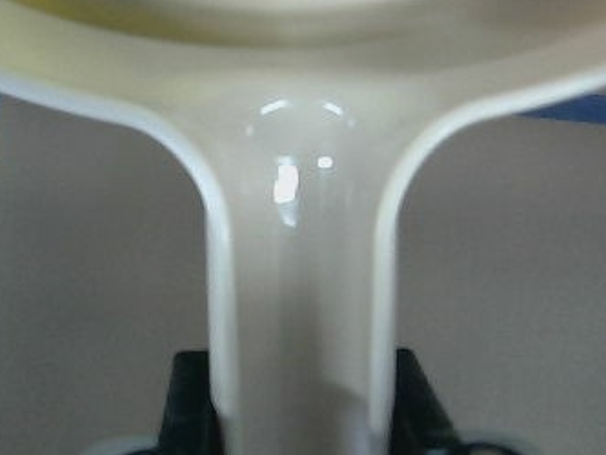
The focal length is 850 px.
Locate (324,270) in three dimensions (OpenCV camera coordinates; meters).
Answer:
(0.004, 0.007, 0.143)

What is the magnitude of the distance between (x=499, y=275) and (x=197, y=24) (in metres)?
0.136

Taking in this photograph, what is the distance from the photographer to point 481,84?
0.142m

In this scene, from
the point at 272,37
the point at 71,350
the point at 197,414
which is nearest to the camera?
the point at 197,414

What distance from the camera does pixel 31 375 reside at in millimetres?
259

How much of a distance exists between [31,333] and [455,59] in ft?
0.548

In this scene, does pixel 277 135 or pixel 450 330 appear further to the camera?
pixel 450 330

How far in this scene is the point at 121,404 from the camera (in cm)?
26.0

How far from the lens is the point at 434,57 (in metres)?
0.155

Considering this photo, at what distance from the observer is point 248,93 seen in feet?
0.477

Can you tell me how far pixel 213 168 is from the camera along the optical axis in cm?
13.8

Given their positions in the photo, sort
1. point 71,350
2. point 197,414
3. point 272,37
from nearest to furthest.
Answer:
1. point 197,414
2. point 272,37
3. point 71,350

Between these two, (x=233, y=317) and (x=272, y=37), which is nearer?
(x=233, y=317)

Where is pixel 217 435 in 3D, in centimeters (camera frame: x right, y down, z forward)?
(-1.4, 3.3, 13.6)

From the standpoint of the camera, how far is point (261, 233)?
0.142m

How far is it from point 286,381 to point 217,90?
0.166ft

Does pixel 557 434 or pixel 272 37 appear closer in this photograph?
pixel 272 37

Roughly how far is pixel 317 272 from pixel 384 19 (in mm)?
62

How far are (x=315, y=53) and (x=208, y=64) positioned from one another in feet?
0.069

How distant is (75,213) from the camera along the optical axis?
262mm

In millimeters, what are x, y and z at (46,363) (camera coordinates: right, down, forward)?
(-79, 42, 260)

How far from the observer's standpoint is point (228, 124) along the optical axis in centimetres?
14.2

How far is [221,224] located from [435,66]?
0.047m
